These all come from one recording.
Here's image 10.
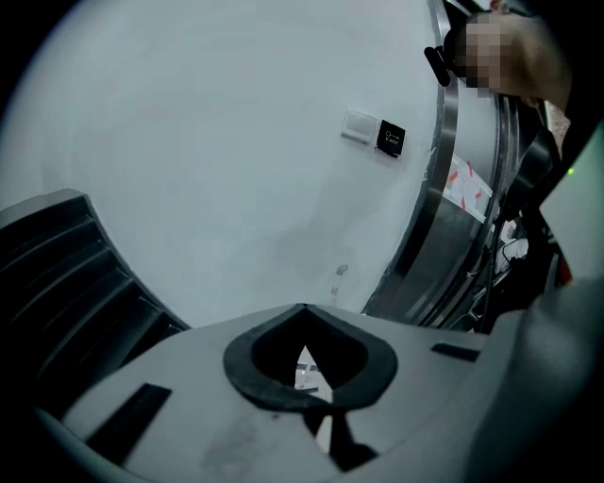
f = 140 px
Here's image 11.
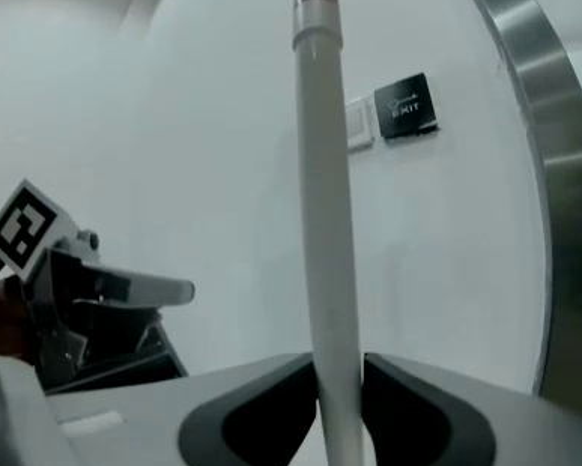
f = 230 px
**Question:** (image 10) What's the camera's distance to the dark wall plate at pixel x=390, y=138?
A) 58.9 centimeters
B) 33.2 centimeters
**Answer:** B

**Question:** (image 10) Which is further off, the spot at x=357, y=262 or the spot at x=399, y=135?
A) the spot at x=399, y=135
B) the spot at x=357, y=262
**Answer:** B

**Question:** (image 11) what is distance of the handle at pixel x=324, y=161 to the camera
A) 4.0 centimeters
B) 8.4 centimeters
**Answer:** B

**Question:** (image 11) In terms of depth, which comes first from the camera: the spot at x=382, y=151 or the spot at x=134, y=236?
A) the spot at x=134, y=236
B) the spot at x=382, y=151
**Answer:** B

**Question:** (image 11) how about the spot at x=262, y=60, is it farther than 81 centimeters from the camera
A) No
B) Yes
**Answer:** A

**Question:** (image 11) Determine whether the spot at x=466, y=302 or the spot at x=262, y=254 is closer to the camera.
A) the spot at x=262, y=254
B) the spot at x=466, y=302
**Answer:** B

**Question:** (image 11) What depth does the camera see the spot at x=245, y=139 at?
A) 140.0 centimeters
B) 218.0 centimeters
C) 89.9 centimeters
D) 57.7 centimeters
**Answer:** D

